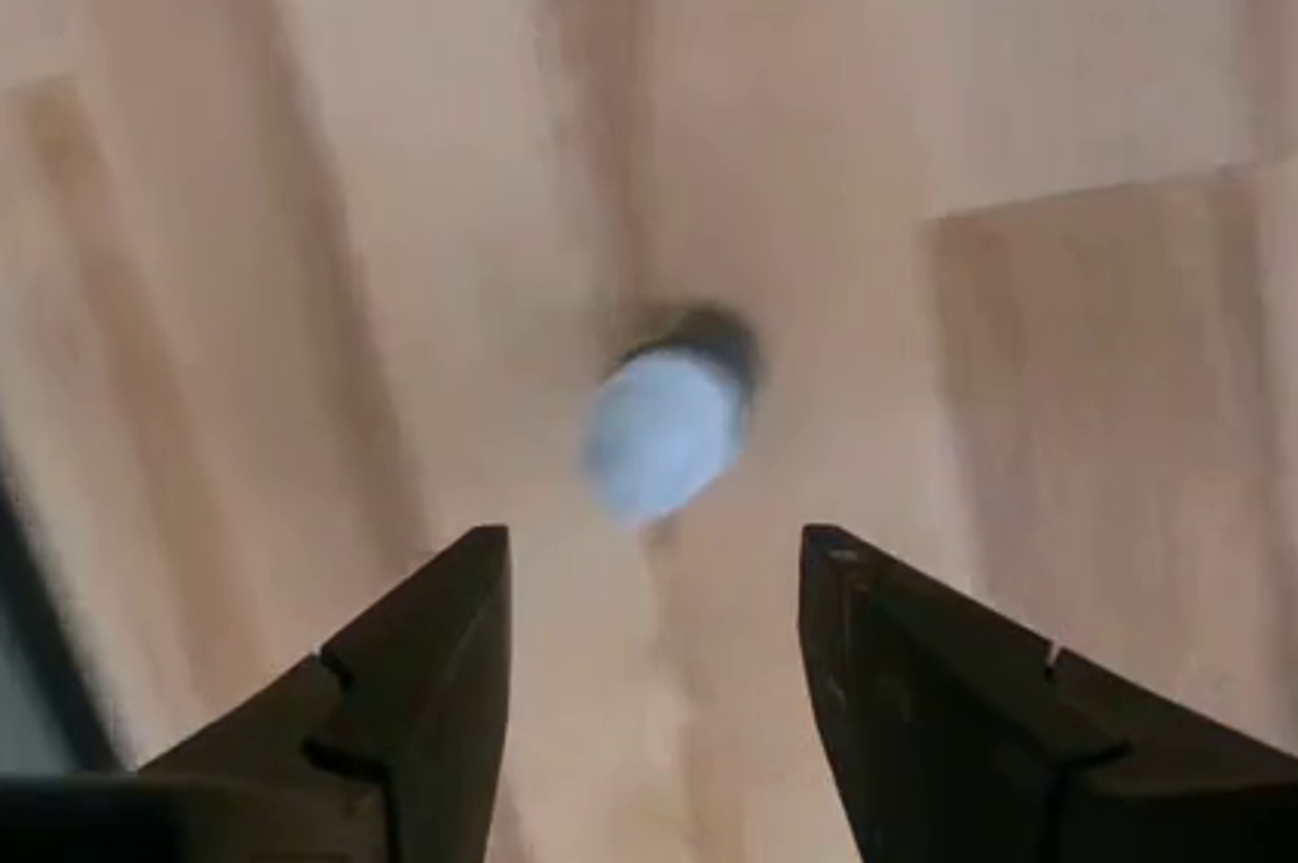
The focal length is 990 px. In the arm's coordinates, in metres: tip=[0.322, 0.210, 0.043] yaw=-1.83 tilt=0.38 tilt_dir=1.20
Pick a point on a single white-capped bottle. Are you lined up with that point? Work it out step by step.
Single white-capped bottle: at (665, 420)
Going straight down, the gripper lands at: (696, 509)
Offset right in the image ≈ -0.003 m
Offset up in the image ≈ 0.013 m
Image right, in the arm's axes = (cos(yaw), sin(yaw)) = (cos(-1.83), sin(-1.83)) = (-0.256, -0.967)
Image up, in the arm's axes = (-sin(yaw), cos(yaw)) = (0.967, -0.256)
Move = offset right × image right + offset up × image up = -0.003 × (-0.256, -0.967) + 0.013 × (0.967, -0.256) = (0.013, 0.000) m
New position = tip + move = (0.322, 0.210) + (0.013, 0.000) = (0.335, 0.210) m
Distance to move = √(0.013² + 0.000²) = 0.013 m
Lined up (within 0.02 m)? 0.013 < 0.02, so yes
